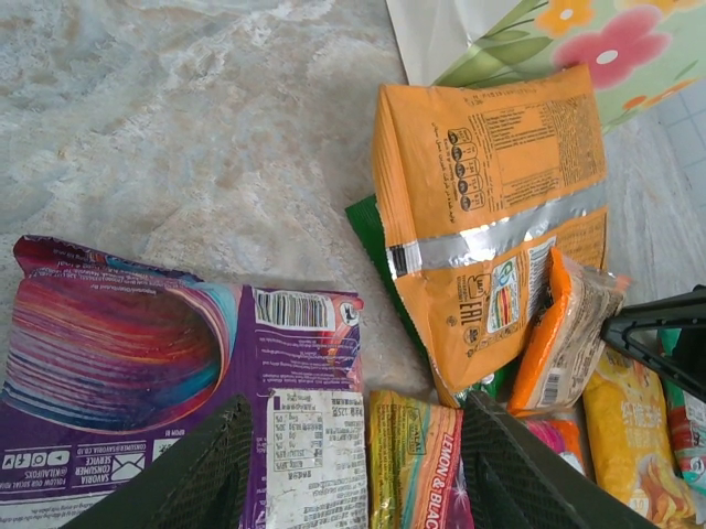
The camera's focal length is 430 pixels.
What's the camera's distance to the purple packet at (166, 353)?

14.0 centimetres

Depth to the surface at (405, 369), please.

22.7 centimetres

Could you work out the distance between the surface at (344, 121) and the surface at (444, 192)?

9.2 centimetres

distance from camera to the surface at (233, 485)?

8.2 centimetres

